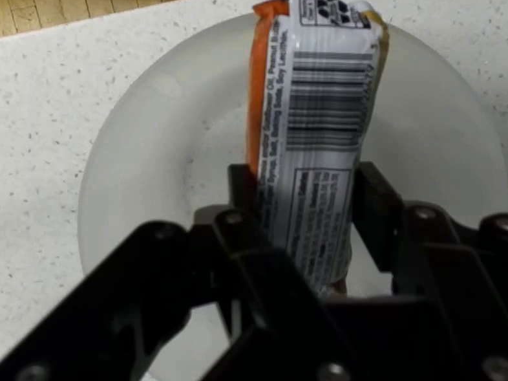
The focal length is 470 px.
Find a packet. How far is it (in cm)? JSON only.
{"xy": [322, 39], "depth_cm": 13.7}
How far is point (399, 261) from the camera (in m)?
0.127
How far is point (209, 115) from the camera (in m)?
0.277
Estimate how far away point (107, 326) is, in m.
0.089
